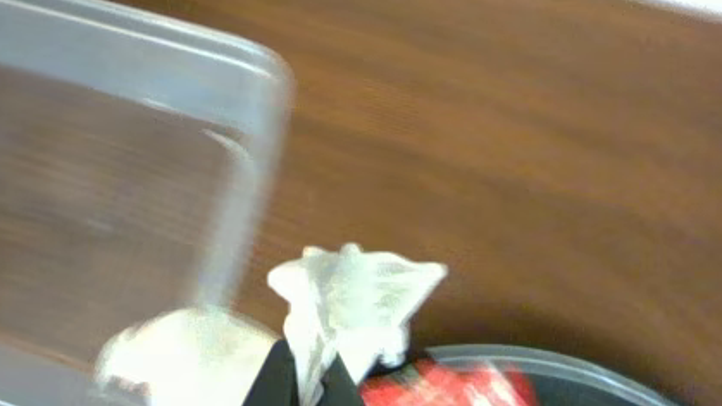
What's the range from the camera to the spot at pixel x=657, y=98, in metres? 0.368 m
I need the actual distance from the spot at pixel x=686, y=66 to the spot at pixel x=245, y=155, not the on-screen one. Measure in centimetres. 28.9 cm
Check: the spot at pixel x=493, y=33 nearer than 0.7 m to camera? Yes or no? yes
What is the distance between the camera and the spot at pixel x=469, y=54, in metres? 0.369 m
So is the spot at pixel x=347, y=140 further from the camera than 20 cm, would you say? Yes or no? yes
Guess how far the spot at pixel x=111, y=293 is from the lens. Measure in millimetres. 321 mm
